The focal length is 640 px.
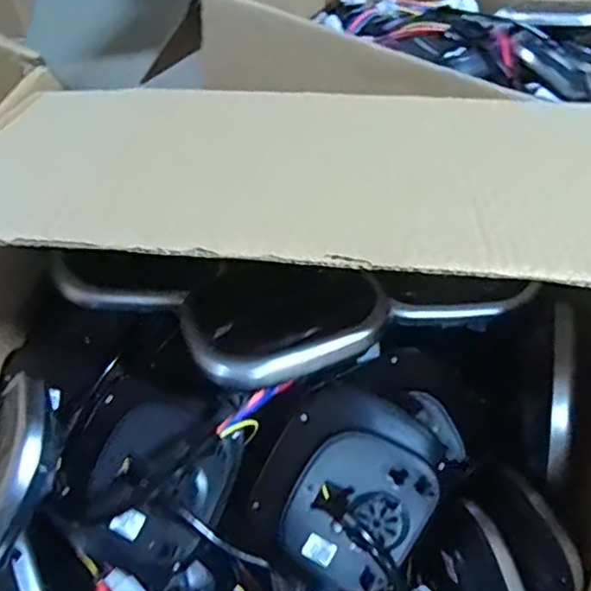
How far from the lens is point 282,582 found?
1.543 ft

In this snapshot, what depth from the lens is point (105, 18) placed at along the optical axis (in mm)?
1417

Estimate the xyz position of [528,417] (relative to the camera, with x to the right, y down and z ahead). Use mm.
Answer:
(155, 82, 434)

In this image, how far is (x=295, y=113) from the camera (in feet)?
1.529

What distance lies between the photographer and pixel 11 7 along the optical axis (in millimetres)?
1321

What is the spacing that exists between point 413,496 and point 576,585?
0.416 feet

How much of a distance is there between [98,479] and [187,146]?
9.71 inches

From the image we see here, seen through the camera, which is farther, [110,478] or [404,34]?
[404,34]

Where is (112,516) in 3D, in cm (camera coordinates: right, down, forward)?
(-13.0, 15.7, 44.1)

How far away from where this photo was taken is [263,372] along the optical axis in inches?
16.28

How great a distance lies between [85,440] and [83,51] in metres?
1.207

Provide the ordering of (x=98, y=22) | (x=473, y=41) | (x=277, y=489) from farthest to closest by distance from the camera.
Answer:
(x=98, y=22)
(x=473, y=41)
(x=277, y=489)

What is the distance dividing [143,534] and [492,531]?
0.244 m

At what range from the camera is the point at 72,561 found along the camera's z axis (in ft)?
1.605

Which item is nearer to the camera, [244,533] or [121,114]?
[121,114]

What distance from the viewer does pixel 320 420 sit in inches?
17.16

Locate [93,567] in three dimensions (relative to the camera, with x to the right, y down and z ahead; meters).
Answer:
(-0.154, 0.207, 0.471)

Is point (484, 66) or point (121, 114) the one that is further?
point (484, 66)

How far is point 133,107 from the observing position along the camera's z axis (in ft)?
1.427

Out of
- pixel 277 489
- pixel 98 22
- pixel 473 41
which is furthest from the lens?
pixel 98 22

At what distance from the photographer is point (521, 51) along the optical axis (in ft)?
2.842

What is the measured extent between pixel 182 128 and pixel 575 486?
37.4 centimetres

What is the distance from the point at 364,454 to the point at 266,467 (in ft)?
0.233
